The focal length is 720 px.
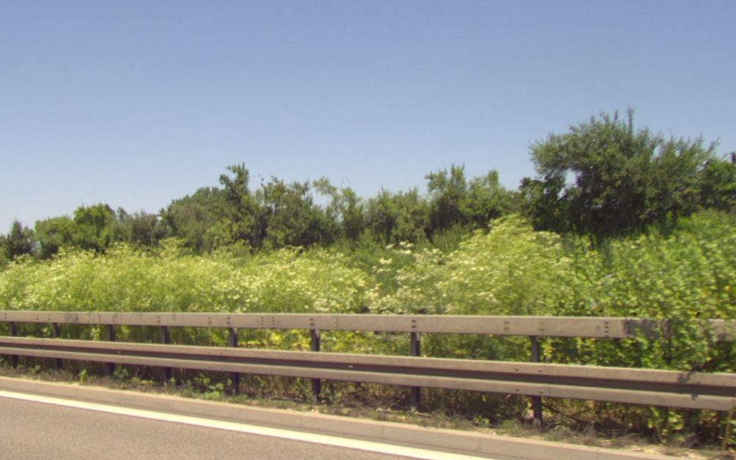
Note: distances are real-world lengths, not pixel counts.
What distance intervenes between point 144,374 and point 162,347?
1.24 m

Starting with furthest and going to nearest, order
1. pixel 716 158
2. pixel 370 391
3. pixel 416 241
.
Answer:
pixel 416 241
pixel 716 158
pixel 370 391

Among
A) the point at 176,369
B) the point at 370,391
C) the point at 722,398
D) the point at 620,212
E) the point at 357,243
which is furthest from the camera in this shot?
the point at 357,243

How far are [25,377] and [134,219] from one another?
38105 millimetres

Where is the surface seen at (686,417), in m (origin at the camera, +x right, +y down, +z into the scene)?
(2.63, 1.54, 6.58)

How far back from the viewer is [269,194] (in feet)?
142

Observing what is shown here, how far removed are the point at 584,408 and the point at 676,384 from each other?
45.7 inches

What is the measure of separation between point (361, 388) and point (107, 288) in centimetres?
422

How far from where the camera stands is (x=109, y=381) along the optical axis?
10572mm

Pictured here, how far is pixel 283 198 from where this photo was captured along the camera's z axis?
135 ft

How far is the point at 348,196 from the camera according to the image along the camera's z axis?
37400 millimetres

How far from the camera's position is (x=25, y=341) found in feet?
36.7

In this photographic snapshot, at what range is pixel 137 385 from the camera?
32.6 feet

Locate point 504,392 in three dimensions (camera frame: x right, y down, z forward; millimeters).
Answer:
(1275, 1513, 7199)

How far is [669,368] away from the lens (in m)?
6.73

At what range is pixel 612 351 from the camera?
24.0ft

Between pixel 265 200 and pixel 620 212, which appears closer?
pixel 620 212

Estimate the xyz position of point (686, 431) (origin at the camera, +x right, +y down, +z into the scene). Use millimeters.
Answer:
(2701, 1706, 6775)

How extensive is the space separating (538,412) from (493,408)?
46 centimetres

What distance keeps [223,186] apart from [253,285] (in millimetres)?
34380

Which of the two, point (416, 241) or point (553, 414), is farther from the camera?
point (416, 241)

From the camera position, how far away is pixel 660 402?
658cm
